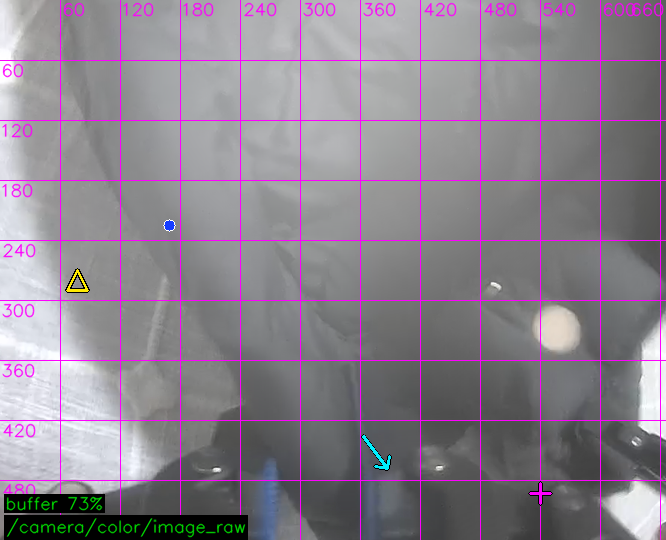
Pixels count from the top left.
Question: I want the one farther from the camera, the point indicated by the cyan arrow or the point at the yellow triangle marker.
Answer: The point at the yellow triangle marker is further away.

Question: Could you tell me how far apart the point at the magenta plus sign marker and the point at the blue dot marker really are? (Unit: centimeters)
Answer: That's roughly 8.0cm.

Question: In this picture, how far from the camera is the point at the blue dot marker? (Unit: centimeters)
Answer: The depth is 7.7cm.

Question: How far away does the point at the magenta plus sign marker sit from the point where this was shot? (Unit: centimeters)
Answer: Around 6.6cm.

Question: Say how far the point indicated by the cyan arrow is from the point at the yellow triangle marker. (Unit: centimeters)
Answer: They're about 9.0cm apart.

